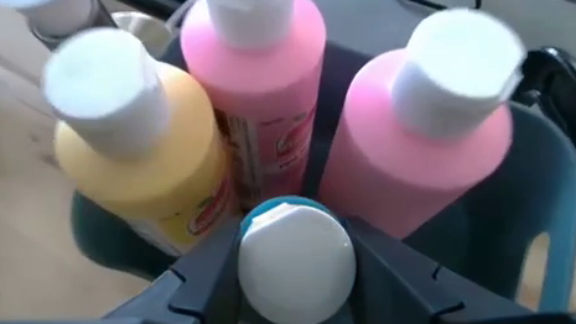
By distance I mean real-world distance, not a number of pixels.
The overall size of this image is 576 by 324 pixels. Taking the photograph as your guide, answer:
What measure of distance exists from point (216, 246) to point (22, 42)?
311 mm

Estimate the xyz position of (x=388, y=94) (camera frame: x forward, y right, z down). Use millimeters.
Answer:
(117, 28, -19)

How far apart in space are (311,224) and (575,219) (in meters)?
0.138

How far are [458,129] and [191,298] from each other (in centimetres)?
8.2

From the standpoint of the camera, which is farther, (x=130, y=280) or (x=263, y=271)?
(x=130, y=280)

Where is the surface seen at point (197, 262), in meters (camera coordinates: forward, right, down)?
(0.074, -0.017, 0.019)

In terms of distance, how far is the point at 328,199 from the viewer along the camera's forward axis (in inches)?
7.03

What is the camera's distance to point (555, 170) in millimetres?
190

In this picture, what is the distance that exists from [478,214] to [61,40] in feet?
0.831

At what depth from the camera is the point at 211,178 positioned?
132 millimetres

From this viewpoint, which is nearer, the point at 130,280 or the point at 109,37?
the point at 109,37

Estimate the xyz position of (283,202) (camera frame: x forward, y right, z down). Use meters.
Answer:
(0.104, -0.001, 0.010)

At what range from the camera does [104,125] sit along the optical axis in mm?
93

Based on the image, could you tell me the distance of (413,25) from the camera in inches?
54.26

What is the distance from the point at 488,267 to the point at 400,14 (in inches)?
52.52

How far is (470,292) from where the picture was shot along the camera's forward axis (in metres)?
0.066

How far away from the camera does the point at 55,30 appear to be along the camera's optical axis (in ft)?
0.646

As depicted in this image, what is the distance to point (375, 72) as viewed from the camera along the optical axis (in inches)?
4.84

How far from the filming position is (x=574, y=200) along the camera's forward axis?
6.97 inches

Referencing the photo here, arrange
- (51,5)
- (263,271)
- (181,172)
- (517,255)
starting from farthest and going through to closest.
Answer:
(517,255) > (51,5) > (181,172) > (263,271)

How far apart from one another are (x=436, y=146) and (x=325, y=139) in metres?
0.145

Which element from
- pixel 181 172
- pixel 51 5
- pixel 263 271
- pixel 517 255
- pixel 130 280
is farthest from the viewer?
pixel 130 280

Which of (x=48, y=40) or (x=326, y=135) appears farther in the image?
(x=326, y=135)
